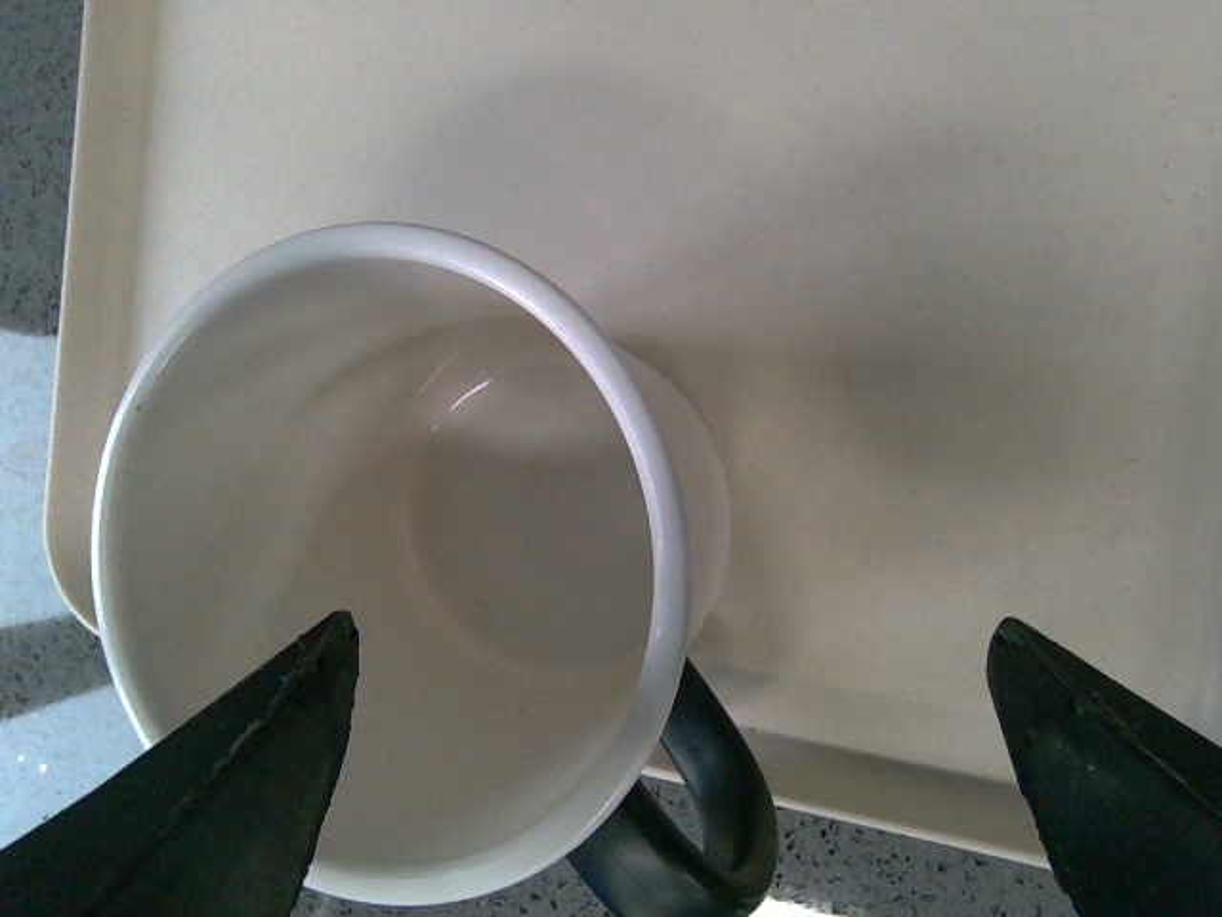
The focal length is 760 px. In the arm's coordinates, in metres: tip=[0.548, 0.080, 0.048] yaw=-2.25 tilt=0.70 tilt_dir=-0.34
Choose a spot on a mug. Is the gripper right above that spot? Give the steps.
Mug: at (527, 572)
Spot straight below the gripper: (671, 638)
Offset right in the picture ≈ -0.051 m
Offset up in the picture ≈ 0.008 m
Picture right, in the arm's axes = (cos(yaw), sin(yaw)) = (cos(-2.25), sin(-2.25)) = (-0.628, -0.778)
Picture up, in the arm's axes = (-sin(yaw), cos(yaw)) = (0.778, -0.628)
Move = offset right · picture right + offset up · picture up = -0.051 · (-0.628, -0.778) + 0.008 · (0.778, -0.628) = (0.038, 0.035) m
Target = tip + move = (0.548, 0.080) + (0.038, 0.035) = (0.586, 0.115) m
Distance to move = √(0.038² + 0.035²) = 0.052 m
Lined up (within 0.02 m)? 0.052 ≥ 0.02, so no
